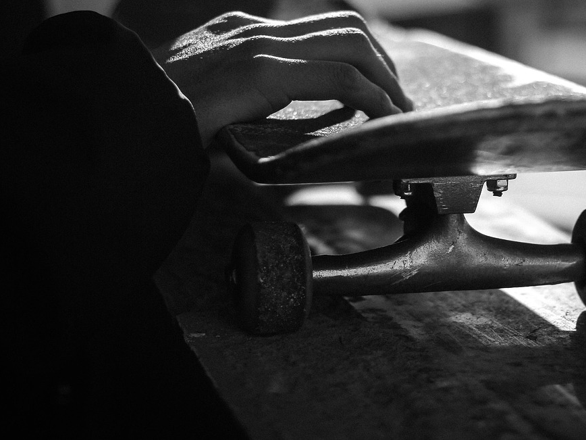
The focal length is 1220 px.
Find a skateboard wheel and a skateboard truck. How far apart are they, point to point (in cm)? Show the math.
Skateboard wheel: pixel (271, 277), depth ≈ 56.0 cm
Skateboard truck: pixel (441, 257), depth ≈ 59.4 cm
Difference in the image plane ≈ 8.0 cm
Depth difference = 59.4 - 56.0 = 3.4 cm
Distance = √(difference in the image plane² + depth difference²) = √(8.0² + 3.4²) = 8.7 cm
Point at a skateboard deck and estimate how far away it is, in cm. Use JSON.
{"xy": [471, 123], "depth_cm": 47.2}
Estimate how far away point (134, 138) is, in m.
0.54
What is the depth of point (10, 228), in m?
0.52
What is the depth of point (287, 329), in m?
0.57
